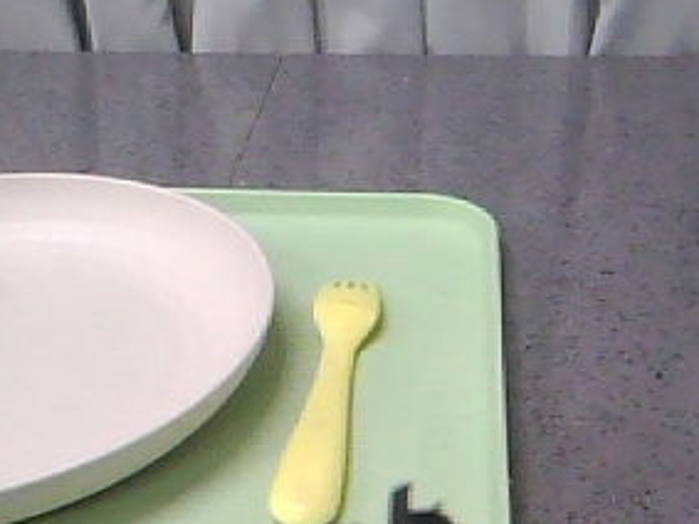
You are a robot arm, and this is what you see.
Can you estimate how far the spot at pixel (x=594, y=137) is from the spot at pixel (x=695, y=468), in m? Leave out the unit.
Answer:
0.284
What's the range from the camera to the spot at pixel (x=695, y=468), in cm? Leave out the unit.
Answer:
39.5
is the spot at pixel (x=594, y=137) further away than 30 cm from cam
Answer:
Yep
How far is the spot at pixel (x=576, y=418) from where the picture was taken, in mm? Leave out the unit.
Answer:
421
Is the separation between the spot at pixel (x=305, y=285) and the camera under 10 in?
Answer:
Nope
